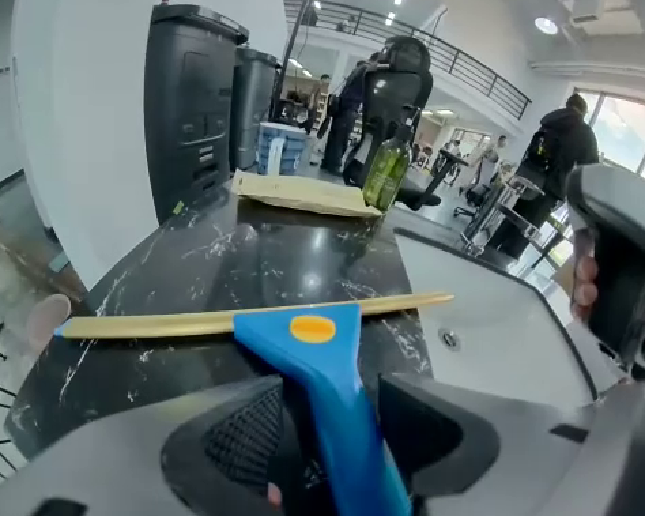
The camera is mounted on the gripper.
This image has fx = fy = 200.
Where in the image do you see a handle, and how far from the camera (in cm)? Write 'NOT_FOUND' for anything that's not in the picture. Answer: (x=340, y=448), 6.8 cm
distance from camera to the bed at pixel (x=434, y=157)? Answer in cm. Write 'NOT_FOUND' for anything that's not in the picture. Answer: NOT_FOUND
